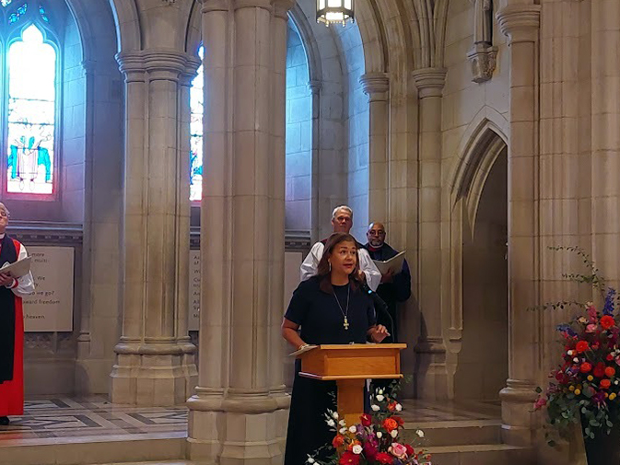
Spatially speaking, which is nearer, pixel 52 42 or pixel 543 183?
pixel 543 183

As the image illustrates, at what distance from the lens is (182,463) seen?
7.13 meters

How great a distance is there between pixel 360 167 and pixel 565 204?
4375 mm

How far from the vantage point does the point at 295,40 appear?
512 inches

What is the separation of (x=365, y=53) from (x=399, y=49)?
0.39m

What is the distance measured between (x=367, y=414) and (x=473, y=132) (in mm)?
5836

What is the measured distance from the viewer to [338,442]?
5.34 meters

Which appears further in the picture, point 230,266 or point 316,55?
point 316,55

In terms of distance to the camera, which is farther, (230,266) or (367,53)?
(367,53)

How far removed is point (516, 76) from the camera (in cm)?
833

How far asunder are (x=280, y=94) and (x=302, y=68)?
5.54 m

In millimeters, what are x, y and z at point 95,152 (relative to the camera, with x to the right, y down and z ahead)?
(-2207, -826, 11623)

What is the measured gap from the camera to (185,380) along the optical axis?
34.1 ft

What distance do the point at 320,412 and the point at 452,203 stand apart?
19.5 feet

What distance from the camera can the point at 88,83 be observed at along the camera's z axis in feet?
38.5

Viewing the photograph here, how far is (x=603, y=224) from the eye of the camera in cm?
784

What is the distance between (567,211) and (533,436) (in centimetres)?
161

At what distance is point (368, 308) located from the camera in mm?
5791

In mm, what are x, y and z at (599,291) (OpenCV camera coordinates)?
(1986, 403, 7797)

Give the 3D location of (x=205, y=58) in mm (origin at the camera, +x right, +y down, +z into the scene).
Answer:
(-701, -1174, 7608)

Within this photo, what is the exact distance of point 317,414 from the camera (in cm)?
561
